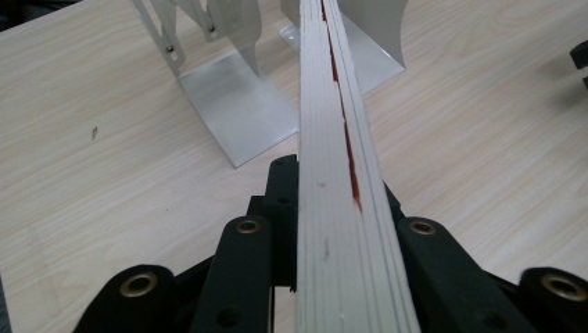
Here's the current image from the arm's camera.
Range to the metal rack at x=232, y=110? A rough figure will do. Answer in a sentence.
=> From where the picture was taken, the metal rack at x=232, y=110 is about 13 inches away.
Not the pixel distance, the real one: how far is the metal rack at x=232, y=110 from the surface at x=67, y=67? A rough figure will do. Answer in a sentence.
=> The distance separating the metal rack at x=232, y=110 and the surface at x=67, y=67 is roughly 9 inches.
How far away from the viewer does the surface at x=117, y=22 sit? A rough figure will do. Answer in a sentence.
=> From the viewpoint of this photo, the surface at x=117, y=22 is 15 inches away.
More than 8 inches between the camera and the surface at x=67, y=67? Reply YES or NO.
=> YES
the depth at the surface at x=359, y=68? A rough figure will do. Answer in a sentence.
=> The distance between the lens and the surface at x=359, y=68 is 13 inches.
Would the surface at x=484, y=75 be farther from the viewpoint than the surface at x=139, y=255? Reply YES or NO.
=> YES
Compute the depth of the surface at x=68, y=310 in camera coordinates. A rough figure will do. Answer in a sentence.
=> From the viewpoint of this photo, the surface at x=68, y=310 is 10 inches away.
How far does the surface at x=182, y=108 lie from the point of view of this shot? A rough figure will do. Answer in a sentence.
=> The photo places the surface at x=182, y=108 at a depth of 13 inches.
